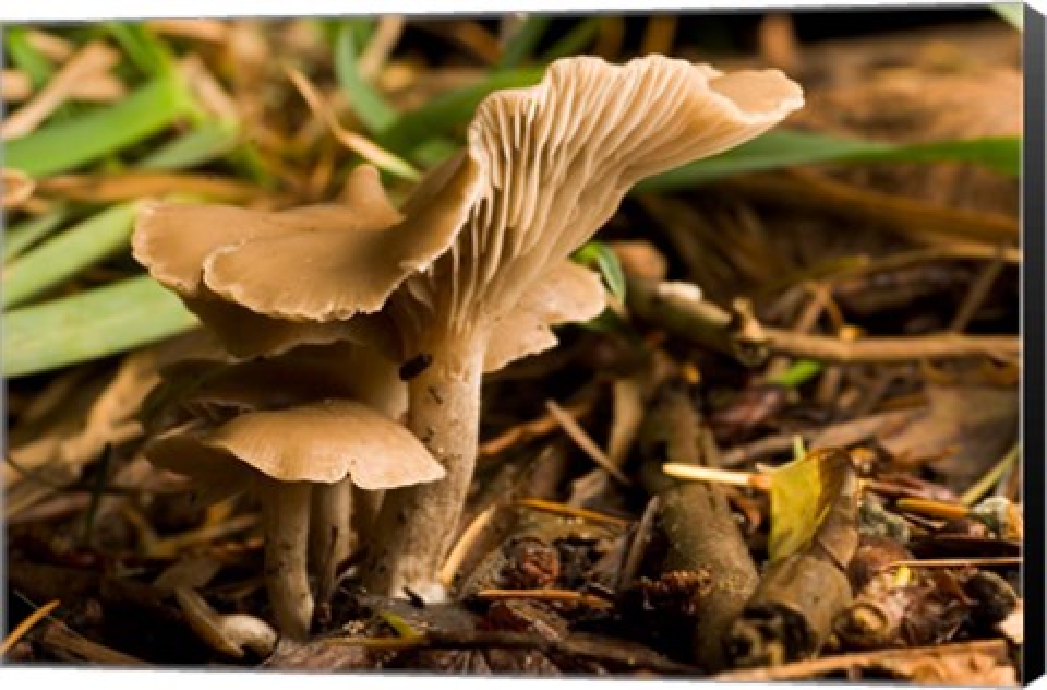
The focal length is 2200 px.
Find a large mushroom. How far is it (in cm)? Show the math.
Position in the image: (470, 252)
Edges: (247, 350), (777, 75)
Span in pixels = sqrt((777 - 247)**2 + (350 - 75)**2) = 597 px
True span ~ 5.4 cm
Depth = focal length * true span / span in pixels = 2200 * 5.4 / 597 = 19.9 cm
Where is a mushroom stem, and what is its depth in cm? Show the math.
Position in the image: (439, 501)
Edges: (398, 595), (467, 341)
Span in pixels = sqrt((467 - 398)**2 + (595 - 341)**2) = 263 px
True span ~ 2.5 cm
Depth = focal length * true span / span in pixels = 2200 * 2.5 / 263 = 20.9 cm
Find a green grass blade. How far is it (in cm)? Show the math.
Position in the image: (834, 151)
Edges: (638, 186), (1017, 147)
Span in pixels = sqrt((1017 - 638)**2 + (186 - 147)**2) = 381 px
True span ~ 4.6 cm
Depth = focal length * true span / span in pixels = 2200 * 4.6 / 381 = 26.6 cm
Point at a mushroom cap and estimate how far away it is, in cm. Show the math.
Position in the image: (581, 169)
Edges: (398, 308), (777, 73)
Span in pixels = sqrt((777 - 398)**2 + (308 - 73)**2) = 446 px
True span ~ 4.0 cm
Depth = focal length * true span / span in pixels = 2200 * 4.0 / 446 = 19.7 cm
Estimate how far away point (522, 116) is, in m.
0.189
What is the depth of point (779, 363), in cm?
25.7
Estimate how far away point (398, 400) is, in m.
0.214
